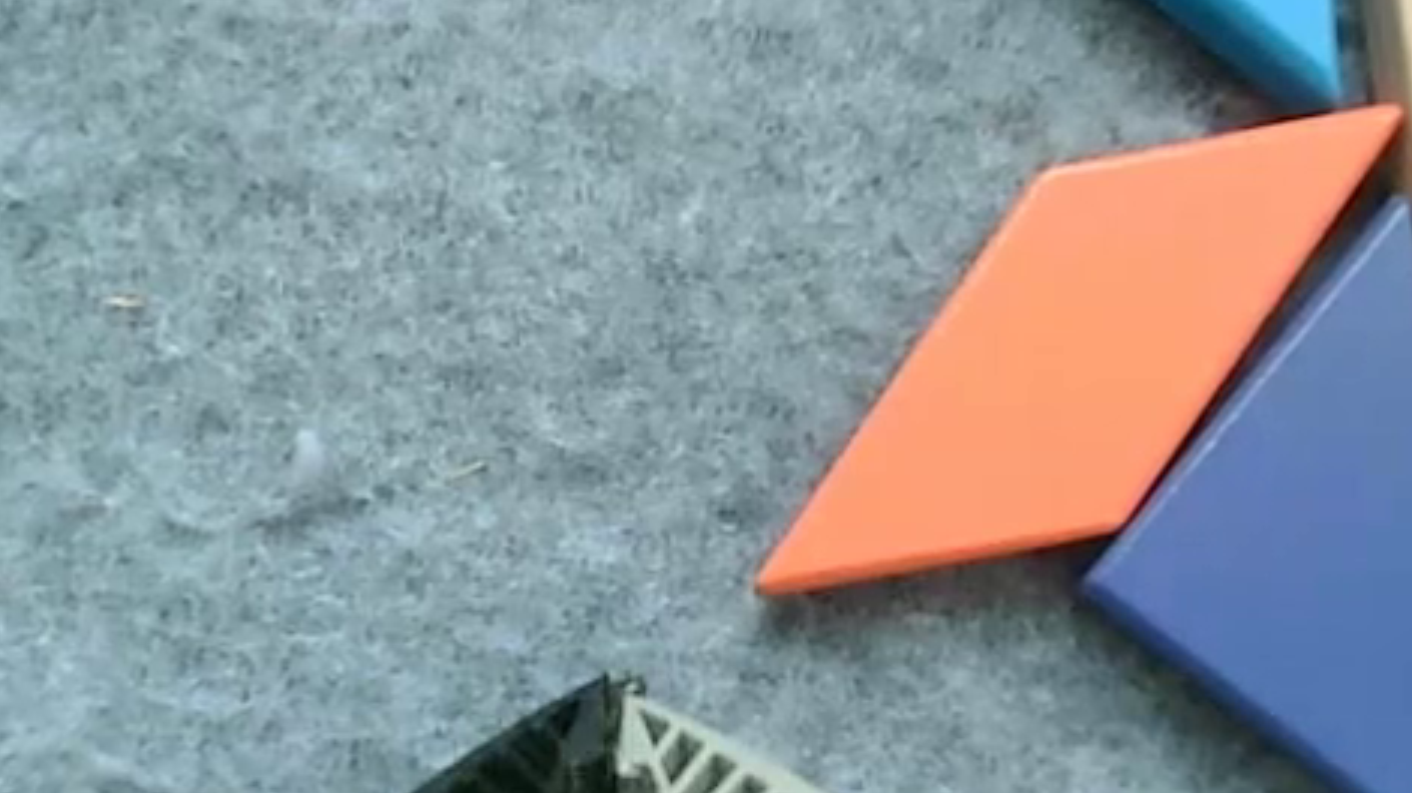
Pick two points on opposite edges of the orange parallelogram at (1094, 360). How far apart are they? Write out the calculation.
True size ≈ 2.5 cm
Edges: (969, 271), (1192, 429)
Size in pixels = sqrt((1192 - 969)^2 + (429 - 271)^2) = 273 px
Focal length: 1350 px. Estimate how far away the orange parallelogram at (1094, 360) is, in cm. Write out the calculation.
Depth = focal length * true size / size in pixels = 1350 * 2.5 / 273 = 12.4 cm
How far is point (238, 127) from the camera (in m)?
0.147
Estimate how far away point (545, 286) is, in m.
0.141
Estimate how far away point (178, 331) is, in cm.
14.6
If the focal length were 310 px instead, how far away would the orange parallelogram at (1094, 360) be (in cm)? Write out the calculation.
Depth = focal length * true size / size in pixels = 310 * 2.5 / 273 = 2.8 cm
